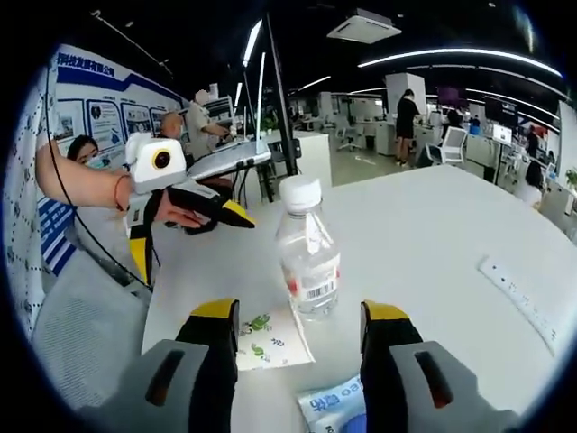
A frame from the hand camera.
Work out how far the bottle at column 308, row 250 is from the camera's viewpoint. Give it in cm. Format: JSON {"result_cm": 15.2}
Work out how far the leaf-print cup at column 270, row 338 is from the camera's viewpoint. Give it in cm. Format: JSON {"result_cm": 14.6}
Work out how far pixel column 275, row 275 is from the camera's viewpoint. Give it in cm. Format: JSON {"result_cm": 29.6}
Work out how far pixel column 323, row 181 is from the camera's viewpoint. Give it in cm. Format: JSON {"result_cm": 202.0}
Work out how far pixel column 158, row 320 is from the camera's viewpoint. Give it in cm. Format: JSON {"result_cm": 21.7}
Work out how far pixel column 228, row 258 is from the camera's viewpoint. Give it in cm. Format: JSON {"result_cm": 34.5}
